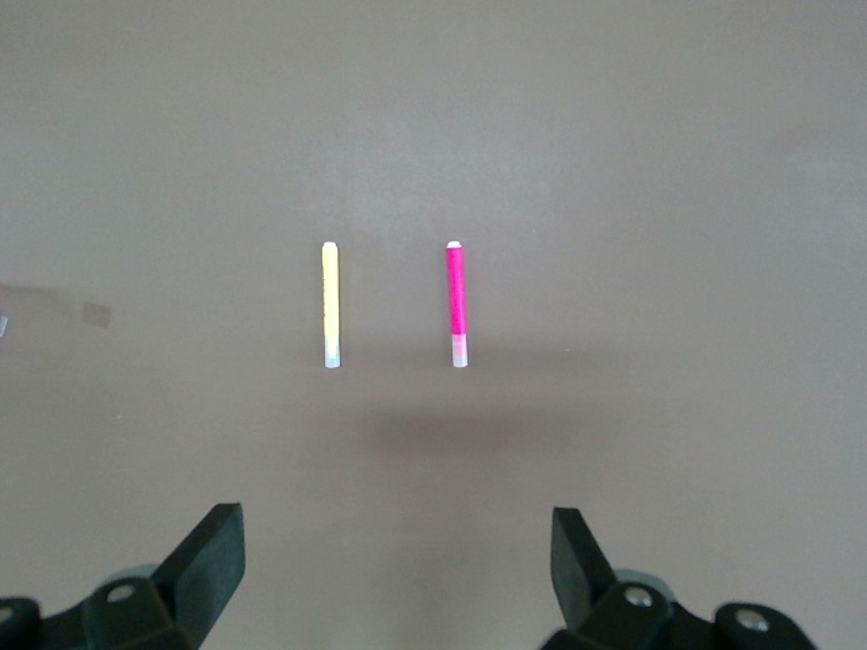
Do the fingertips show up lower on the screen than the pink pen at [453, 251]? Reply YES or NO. YES
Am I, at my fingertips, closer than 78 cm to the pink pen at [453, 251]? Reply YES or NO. YES
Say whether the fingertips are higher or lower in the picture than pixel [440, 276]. lower
